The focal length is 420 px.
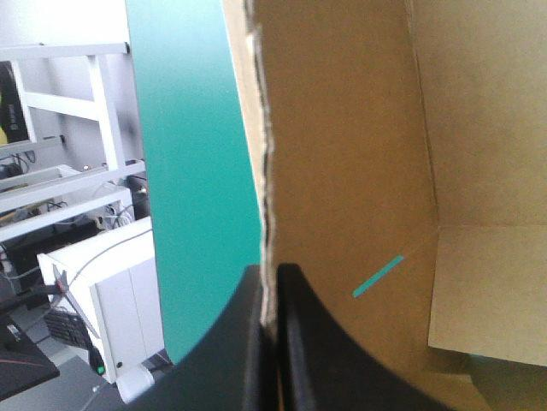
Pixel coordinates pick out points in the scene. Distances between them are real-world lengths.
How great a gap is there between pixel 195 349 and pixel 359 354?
2.9cm

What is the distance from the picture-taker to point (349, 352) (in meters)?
0.075

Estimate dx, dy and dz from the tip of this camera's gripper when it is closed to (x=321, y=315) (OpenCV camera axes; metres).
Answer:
(0.009, -0.004, -0.032)

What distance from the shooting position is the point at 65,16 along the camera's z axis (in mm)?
2152

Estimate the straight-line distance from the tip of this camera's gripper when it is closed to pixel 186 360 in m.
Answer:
0.049

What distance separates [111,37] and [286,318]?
2121 mm

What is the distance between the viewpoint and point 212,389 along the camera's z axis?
6.3cm

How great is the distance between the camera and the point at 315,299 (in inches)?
3.75

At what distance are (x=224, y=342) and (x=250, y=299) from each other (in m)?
0.017

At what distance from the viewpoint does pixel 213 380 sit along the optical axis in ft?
0.216

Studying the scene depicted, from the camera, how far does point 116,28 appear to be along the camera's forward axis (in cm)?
190.8

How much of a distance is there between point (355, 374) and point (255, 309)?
29mm

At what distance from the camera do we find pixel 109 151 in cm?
214.4

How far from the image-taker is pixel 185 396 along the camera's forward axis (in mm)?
61

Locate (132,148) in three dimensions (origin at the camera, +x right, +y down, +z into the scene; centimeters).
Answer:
(-77.9, -20.1, 239.3)

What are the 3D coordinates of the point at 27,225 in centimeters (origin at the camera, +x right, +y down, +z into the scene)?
(-107.2, 18.4, 189.0)

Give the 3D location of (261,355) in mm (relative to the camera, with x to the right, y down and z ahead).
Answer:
(-2, 31, 78)

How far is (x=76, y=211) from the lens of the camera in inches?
83.02

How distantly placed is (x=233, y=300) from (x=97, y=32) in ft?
7.246
